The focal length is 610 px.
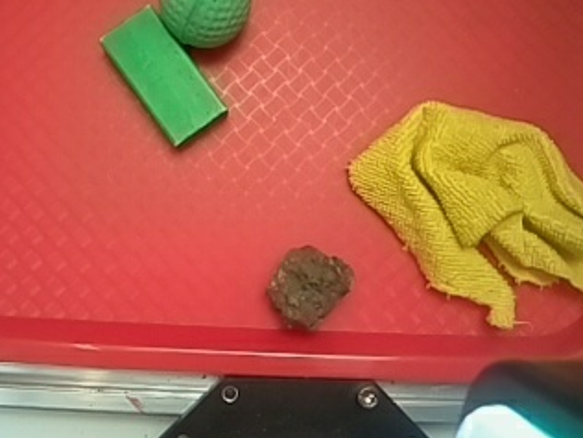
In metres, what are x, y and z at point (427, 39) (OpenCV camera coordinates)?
(0.066, -0.086, 0.299)

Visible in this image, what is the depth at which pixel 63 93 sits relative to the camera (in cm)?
27.5

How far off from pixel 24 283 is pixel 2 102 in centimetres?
8.7

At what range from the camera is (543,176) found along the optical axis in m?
0.282

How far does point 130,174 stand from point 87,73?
0.053 m

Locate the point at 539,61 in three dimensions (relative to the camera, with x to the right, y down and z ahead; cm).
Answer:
(12.1, -7.6, 30.6)

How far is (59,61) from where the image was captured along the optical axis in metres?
0.276

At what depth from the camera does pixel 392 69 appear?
296 mm

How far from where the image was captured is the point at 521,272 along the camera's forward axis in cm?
28.3

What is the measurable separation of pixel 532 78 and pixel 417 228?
9.7 cm

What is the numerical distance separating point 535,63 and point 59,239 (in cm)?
24.3

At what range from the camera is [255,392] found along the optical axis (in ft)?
0.847

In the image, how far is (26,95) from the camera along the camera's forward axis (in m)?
0.273

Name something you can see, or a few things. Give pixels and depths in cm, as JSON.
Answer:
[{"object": "red tray", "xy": [200, 337], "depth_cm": 26.9}, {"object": "yellow cloth", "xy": [491, 204], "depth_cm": 26.9}]

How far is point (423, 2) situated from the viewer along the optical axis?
30.0 cm
